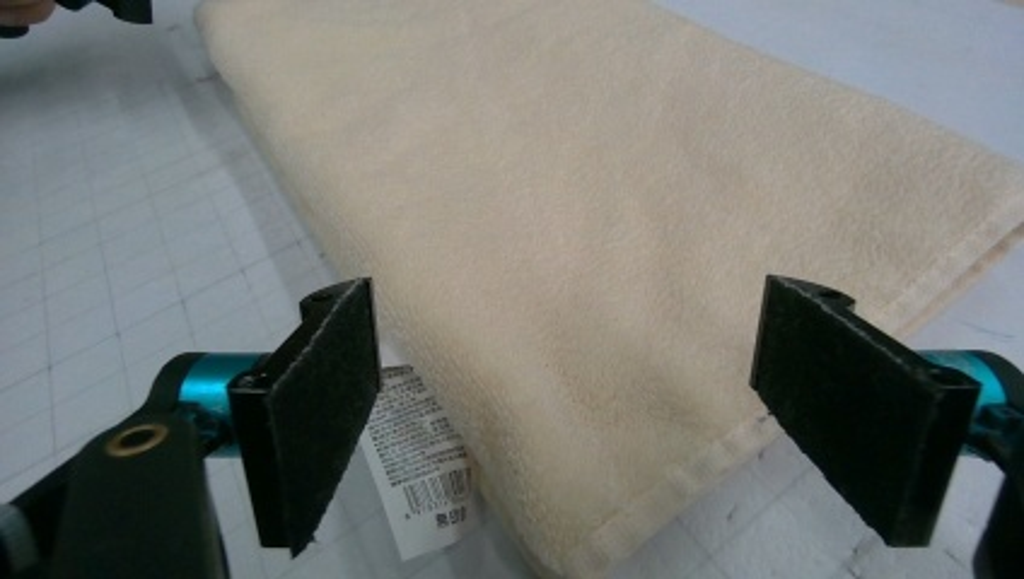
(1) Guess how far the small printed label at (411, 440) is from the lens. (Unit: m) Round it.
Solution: 0.14 m
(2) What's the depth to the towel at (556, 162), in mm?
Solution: 206 mm
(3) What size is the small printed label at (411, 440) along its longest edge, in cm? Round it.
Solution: 5 cm
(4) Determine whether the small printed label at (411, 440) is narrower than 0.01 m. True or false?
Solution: false
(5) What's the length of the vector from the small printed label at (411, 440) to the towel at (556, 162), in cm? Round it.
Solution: 12 cm
